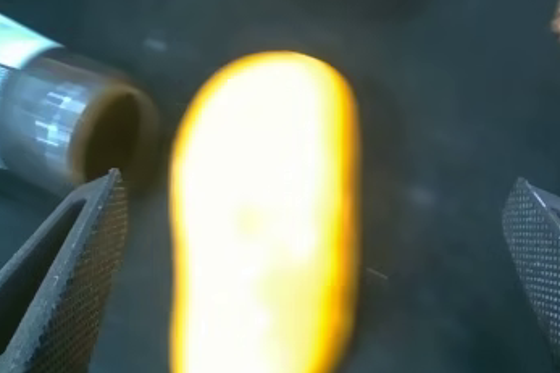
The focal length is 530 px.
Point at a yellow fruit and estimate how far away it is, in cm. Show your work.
Position in the image: (267, 141)
Edges: (173, 237), (357, 237)
Span in the image = 357 - 173 = 184 px
Physical span ~ 5.9 cm
Depth = focal length * physical span / span in the image = 530 * 5.9 / 184 = 17.0 cm
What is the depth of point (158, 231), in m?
0.203
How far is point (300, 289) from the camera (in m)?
0.157
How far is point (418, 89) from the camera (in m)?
0.199
